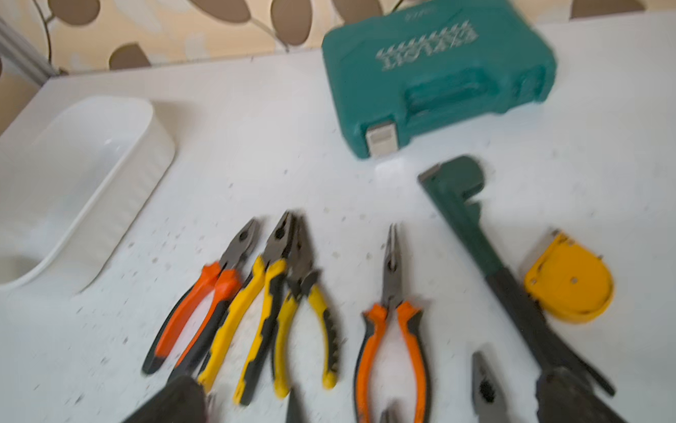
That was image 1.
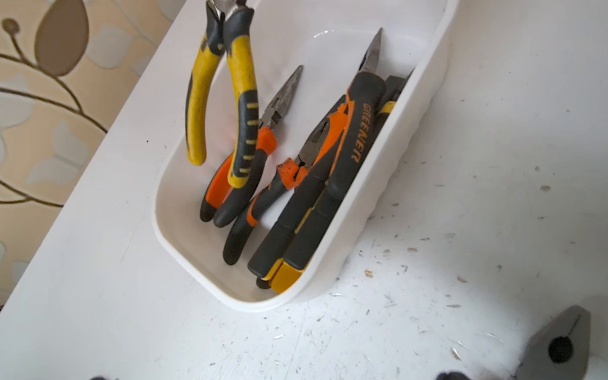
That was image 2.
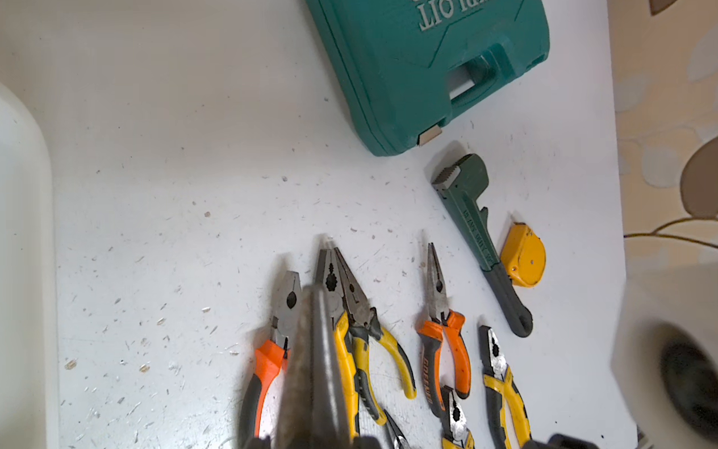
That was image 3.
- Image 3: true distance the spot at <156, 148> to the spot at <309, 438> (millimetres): 242
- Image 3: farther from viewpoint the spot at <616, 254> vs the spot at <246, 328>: spot at <616, 254>
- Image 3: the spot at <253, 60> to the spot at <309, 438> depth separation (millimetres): 221
